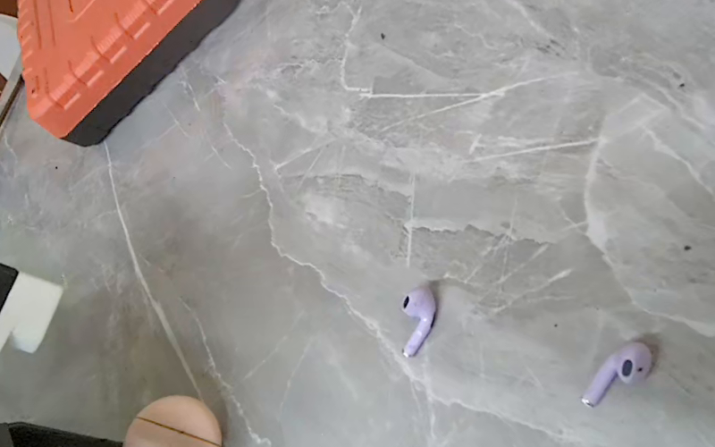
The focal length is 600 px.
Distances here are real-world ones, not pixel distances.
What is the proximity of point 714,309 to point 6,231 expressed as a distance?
0.566m

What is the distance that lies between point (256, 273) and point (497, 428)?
178mm

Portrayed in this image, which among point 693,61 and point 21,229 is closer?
point 693,61

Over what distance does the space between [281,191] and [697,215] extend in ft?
0.788

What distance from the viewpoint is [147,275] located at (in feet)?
1.425

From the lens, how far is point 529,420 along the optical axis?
10.05 inches

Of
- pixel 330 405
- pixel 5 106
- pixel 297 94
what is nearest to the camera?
pixel 330 405

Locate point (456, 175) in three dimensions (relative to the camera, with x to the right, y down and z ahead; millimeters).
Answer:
(55, -24, 320)

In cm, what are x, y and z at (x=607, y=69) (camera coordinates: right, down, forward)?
(12.6, -7.2, 29.2)

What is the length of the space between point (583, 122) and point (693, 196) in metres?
0.063

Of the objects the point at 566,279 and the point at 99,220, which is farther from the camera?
the point at 99,220

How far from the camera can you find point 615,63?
0.290 meters

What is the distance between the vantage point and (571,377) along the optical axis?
0.826 ft

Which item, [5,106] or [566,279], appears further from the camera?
[5,106]

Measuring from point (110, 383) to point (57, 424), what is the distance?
0.173 feet

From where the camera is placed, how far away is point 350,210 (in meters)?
0.352

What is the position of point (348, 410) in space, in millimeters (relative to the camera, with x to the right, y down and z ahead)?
(-3, 89, 307)

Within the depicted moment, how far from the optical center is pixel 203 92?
476mm

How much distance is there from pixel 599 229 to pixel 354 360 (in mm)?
138

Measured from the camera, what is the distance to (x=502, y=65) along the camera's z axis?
328mm

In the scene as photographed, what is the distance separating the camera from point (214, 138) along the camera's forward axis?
1.469 ft

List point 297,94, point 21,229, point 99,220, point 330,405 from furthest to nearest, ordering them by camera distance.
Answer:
point 21,229 → point 99,220 → point 297,94 → point 330,405

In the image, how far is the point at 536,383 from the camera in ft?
0.851
